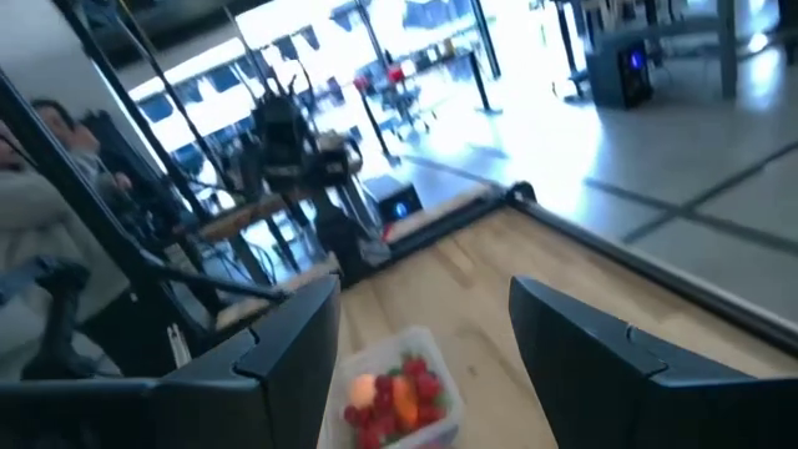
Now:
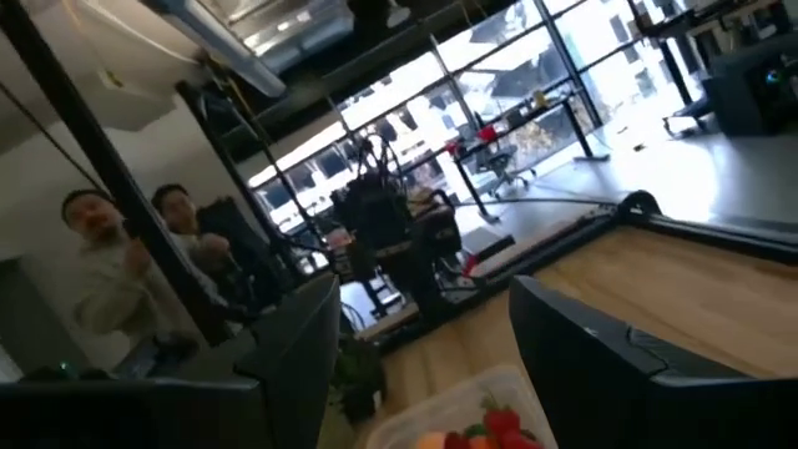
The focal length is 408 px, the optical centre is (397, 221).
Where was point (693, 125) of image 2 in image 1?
[574, 93]
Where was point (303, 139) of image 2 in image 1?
[195, 52]
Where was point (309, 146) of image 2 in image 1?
[202, 61]
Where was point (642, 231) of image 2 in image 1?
[521, 214]
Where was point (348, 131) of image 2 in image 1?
[247, 50]
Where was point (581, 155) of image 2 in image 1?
[480, 105]
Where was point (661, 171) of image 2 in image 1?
[543, 131]
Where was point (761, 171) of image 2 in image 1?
[615, 142]
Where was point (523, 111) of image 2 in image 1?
[431, 55]
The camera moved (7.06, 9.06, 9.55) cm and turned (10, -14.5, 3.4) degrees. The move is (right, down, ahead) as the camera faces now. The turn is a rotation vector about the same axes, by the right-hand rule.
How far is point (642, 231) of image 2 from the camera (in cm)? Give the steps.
Same point in image 1: (521, 214)
Lens distortion: small
With the camera's turn undone = (521, 214) rotated by (-10, 14.5, -3.4) degrees = (650, 278)
Parallax in y = 278 − 231 = 47 px
Pixels from centre = 278 − 221 = 57 px
Depth = (focal length × move down − pixels from centre × move ahead) / parallax = (408 × 9.06 − 57 × 9.55) / 47 = (3696.48 − 544.35) / 47 = 3152.13 / 47 = 67.1 cm
